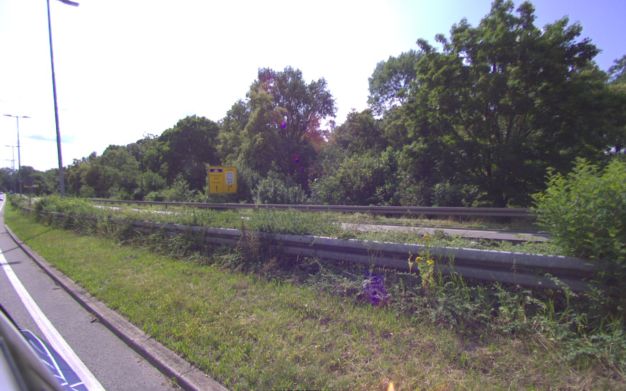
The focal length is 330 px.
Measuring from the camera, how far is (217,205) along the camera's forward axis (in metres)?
25.2

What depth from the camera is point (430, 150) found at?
16736 millimetres

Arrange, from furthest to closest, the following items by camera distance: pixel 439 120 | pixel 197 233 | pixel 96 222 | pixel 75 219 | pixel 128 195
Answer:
1. pixel 128 195
2. pixel 439 120
3. pixel 75 219
4. pixel 96 222
5. pixel 197 233

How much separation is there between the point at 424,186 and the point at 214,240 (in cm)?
1268

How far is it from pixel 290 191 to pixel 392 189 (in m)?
8.53

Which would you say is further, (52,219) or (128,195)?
(128,195)

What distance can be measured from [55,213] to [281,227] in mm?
15255

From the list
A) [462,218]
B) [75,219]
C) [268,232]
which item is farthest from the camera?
[462,218]

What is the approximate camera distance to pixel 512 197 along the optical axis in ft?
47.7

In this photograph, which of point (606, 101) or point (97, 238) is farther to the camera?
point (606, 101)

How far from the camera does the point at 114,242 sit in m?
8.66

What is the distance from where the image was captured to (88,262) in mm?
6759

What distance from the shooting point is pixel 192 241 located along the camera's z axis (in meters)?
6.60

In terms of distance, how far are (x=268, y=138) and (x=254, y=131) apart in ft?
9.24

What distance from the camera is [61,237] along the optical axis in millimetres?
10840

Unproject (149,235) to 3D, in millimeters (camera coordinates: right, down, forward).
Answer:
(-3865, 974, 7929)

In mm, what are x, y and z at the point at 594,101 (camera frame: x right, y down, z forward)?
(10371, -3284, 11777)

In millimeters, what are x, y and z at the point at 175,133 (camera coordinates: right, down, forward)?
(-26355, -11896, 64807)

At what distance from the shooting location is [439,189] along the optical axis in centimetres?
1531

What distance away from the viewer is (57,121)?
14797 millimetres

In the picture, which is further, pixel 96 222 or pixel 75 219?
pixel 75 219

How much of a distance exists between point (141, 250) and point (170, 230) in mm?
793

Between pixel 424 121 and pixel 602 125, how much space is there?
6.83m
